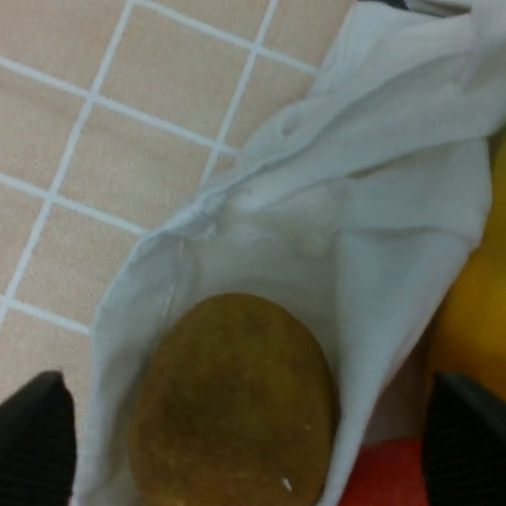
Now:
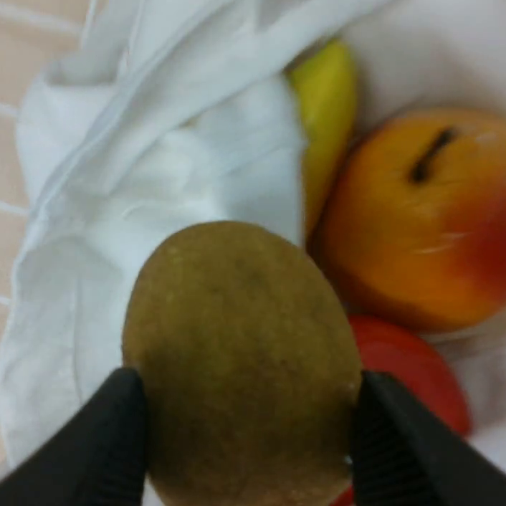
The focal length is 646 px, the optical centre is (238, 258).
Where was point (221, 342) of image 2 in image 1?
moved
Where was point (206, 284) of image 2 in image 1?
moved
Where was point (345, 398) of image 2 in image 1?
on the gripper
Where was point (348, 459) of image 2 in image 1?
on the gripper
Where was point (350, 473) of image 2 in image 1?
on the gripper
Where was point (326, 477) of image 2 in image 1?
on the gripper
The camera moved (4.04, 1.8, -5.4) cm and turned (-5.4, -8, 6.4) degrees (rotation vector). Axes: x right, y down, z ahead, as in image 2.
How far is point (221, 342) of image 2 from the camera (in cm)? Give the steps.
Same point in image 1: it moved, so can't triangulate
Estimated depth ≈ 10.7 cm
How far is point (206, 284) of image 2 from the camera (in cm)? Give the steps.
Same point in image 1: it moved, so can't triangulate
Estimated depth ≈ 11.4 cm
